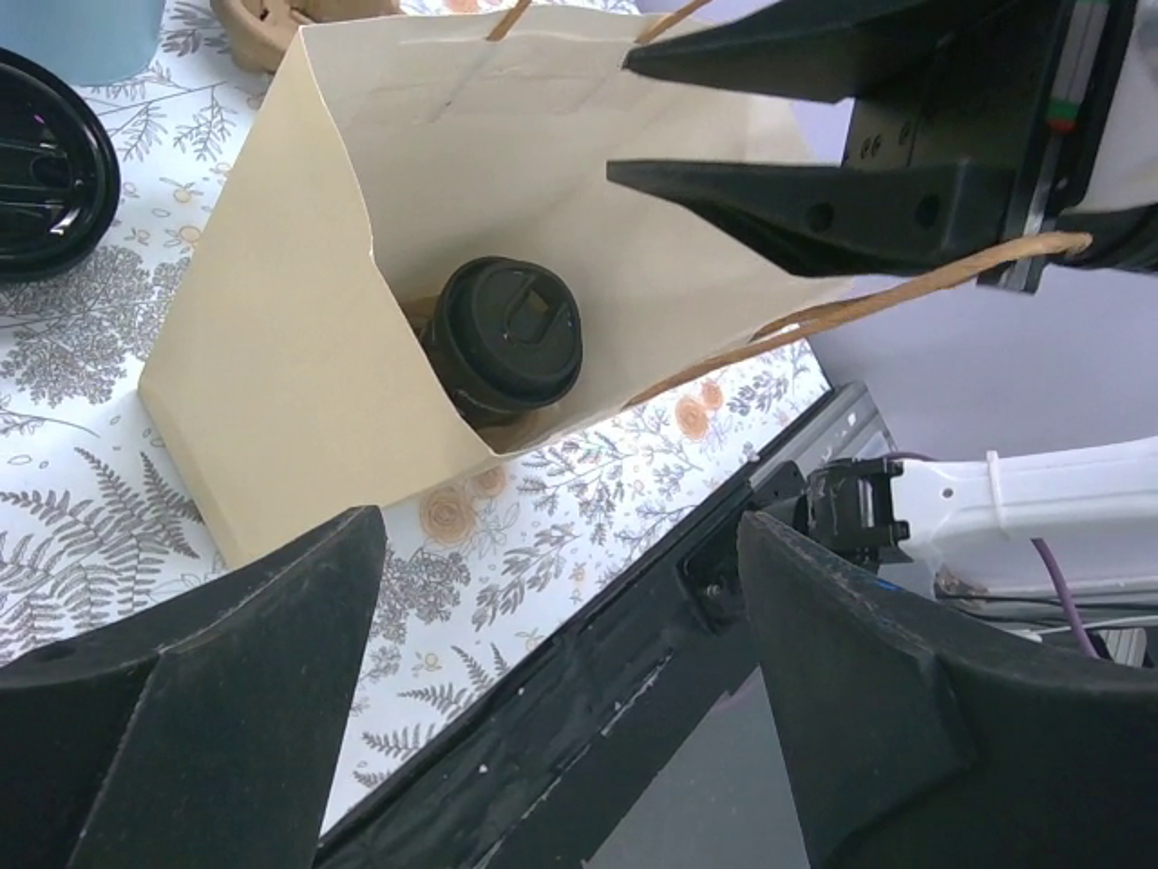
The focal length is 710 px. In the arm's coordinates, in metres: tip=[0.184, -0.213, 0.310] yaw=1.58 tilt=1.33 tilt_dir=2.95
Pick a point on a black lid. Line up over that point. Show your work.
Black lid: pixel (58, 158)
Where the gripper would land: (216, 641)
Offset right in the image ≈ -0.117 m
Offset up in the image ≈ 0.188 m
Image right, in the arm's axes = (cos(yaw), sin(yaw)) = (cos(1.58), sin(1.58)) = (-0.009, 1.000)
Image up, in the arm's axes = (-sin(yaw), cos(yaw)) = (-1.000, -0.009)
Move = offset right * image right + offset up * image up = -0.117 * (-0.009, 1.000) + 0.188 * (-1.000, -0.009) = (-0.187, -0.119) m
Goal = tip + move = (0.184, -0.213) + (-0.187, -0.119) = (-0.003, -0.332) m
Length of the move = sqrt((-0.187)^2 + (-0.119)^2) = 0.222 m
Lined up before the move (within 0.02 m)? 0.222 >= 0.02, so no
